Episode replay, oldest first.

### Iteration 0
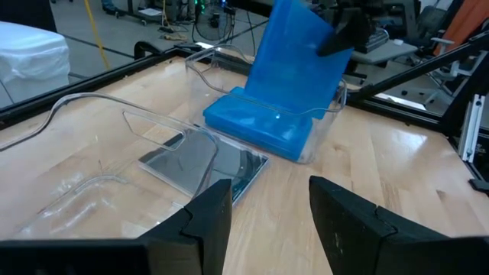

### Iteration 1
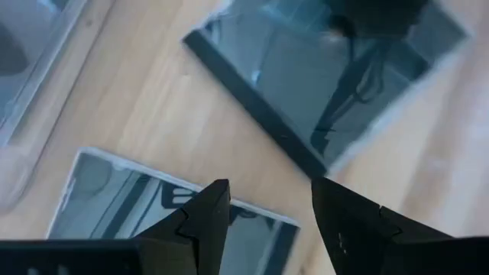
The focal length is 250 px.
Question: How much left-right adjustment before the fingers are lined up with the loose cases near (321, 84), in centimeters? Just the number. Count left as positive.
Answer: -3.9

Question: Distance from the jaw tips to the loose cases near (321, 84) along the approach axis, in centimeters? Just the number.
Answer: 6.9

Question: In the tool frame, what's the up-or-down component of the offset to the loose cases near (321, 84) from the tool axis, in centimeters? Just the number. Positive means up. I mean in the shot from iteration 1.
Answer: 3.5

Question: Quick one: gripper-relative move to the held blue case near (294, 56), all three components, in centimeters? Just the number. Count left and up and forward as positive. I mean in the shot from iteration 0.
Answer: [-6.8, 4.6, 33.6]

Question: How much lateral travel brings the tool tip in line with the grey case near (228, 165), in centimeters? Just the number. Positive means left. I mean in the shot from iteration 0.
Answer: 3.8

